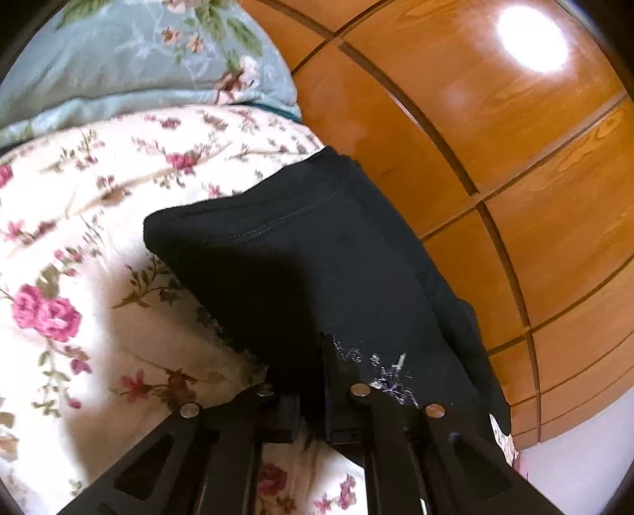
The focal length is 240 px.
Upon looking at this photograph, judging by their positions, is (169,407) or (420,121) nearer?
(169,407)

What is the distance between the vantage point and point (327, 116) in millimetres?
353

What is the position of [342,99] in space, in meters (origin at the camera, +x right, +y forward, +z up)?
(0.053, 0.329, 0.293)

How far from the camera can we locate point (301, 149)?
255 millimetres

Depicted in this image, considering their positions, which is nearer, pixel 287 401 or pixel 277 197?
pixel 287 401

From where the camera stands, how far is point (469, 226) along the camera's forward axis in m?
0.369

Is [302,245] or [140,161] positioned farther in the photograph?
[302,245]

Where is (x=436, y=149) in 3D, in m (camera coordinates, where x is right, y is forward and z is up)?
(0.208, 0.324, 0.204)

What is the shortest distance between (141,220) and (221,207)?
0.045m

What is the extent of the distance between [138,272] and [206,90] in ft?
0.674

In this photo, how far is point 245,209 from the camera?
5.14 inches

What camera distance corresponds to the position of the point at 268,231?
13.2cm

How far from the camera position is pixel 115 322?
6.5 centimetres

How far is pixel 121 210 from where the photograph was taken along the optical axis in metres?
0.082

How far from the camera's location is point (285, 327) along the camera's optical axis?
0.364 ft

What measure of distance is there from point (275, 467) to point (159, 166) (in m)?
0.159

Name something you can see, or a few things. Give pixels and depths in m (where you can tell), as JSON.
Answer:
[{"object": "silvery embroidered design", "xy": [380, 372]}, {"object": "cream quilt", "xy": [79, 221]}, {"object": "glossy wooden panelled wall", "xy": [495, 158], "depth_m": 0.287}, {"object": "black pants", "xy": [300, 253]}, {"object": "pale blue floral pillow", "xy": [131, 59]}]

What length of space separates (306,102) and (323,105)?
31 millimetres
